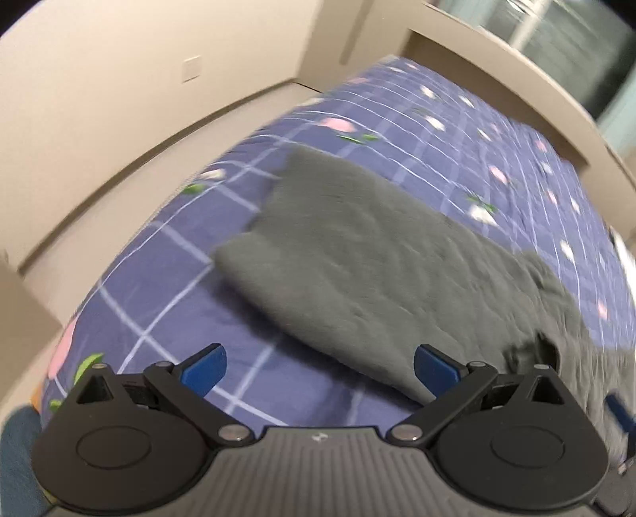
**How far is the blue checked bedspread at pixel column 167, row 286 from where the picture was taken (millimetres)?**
~176mm.

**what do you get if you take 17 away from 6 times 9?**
6 times 9 is 54, and taking away 17 leaves 37.

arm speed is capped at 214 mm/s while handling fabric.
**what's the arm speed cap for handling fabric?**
214 mm/s

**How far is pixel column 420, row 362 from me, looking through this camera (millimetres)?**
~130mm.

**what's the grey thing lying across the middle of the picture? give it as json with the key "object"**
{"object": "blanket"}

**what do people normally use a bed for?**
it's normally used for sleeping or resting on.

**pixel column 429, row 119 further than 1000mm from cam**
Nope.

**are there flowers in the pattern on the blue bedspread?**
yes, there are

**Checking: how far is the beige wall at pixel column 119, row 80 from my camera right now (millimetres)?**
~587mm.

